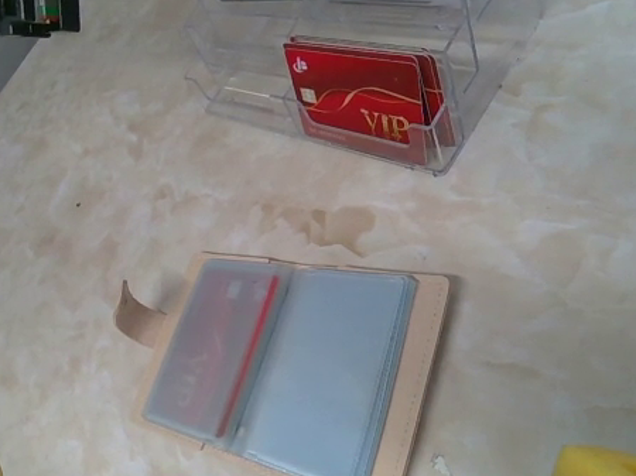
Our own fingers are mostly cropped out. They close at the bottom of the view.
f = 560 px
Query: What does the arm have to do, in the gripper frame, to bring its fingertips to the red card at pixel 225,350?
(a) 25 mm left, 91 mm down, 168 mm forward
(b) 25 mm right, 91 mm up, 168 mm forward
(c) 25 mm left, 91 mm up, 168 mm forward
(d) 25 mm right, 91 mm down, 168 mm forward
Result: (a)
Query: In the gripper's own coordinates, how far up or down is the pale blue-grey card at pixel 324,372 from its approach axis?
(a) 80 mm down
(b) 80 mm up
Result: (a)
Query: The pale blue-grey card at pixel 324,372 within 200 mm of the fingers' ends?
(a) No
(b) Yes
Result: (b)
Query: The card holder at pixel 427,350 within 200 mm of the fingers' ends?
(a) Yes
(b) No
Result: (a)
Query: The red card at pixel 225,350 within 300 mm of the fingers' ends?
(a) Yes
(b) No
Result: (a)
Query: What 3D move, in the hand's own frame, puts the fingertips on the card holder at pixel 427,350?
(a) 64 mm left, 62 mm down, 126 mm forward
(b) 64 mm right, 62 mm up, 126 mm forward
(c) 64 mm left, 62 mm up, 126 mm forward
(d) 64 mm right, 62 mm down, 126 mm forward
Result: (d)
